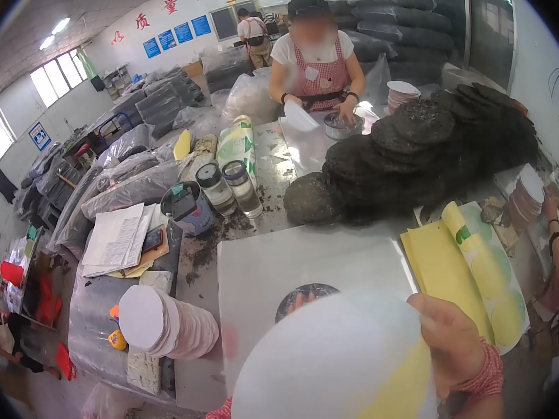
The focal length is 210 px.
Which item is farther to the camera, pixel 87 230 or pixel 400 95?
pixel 87 230

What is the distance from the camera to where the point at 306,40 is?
29.65 inches

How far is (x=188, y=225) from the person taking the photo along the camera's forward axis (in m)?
0.632

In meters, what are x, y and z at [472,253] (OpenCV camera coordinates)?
(0.528, 0.117, 0.394)

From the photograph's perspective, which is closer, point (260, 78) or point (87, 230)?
point (87, 230)

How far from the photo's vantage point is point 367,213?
55.5 centimetres

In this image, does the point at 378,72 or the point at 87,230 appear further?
the point at 378,72

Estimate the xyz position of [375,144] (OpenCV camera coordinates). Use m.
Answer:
(0.275, -0.188, 0.551)

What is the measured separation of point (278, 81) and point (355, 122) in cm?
42.9

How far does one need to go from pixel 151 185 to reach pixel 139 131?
1.645m

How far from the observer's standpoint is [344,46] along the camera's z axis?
2.556 ft

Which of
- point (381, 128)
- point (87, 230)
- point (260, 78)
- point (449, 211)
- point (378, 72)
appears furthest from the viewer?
point (260, 78)

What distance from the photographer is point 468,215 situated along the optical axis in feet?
1.581

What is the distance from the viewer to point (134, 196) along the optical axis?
81.7cm

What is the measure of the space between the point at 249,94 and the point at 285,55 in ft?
3.031

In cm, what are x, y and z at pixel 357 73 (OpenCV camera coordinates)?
(40.8, -70.4, 89.7)

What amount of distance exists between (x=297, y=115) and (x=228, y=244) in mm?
497

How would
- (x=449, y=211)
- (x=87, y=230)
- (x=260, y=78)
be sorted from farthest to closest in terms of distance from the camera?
(x=260, y=78), (x=87, y=230), (x=449, y=211)

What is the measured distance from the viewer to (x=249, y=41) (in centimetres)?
243.1

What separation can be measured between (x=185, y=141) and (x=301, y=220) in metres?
0.642

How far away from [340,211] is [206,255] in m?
0.425

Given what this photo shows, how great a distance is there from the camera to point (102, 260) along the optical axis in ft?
2.164

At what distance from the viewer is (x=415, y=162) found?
472 millimetres
